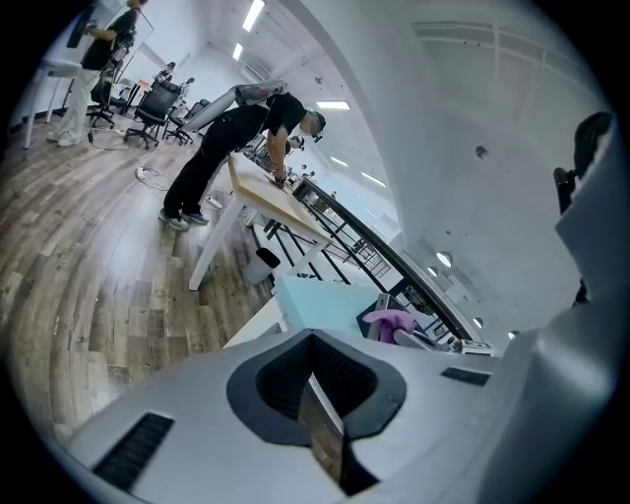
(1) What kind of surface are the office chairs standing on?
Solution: A wood-plank floor
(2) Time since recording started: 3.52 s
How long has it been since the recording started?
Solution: It has been 3.52 s since the recording started.
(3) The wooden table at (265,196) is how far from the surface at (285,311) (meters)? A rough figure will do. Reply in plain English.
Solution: The real-world distance between the surface at (285,311) and the wooden table at (265,196) is approximately 0.6 m.
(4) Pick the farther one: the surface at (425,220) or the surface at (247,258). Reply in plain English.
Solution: In this photo, of the surface at (425,220) and the surface at (247,258), the more distant one is the surface at (425,220).
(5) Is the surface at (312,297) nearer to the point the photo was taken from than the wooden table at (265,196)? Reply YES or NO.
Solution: YES
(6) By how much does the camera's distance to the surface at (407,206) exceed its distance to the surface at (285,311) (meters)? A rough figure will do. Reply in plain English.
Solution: Depth-wise, the surface at (407,206) exceeds the surface at (285,311) by 3.0 m.
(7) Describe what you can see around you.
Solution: You are in a bright indoor workspace with white walls, ceiling lights and a wood-plank floor. A person in dark clothes leans over a table near a dark railing, while other people and office chairs are farther back. Your grey gripper fills the bottom of the view.
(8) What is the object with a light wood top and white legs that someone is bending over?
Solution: It is a table.
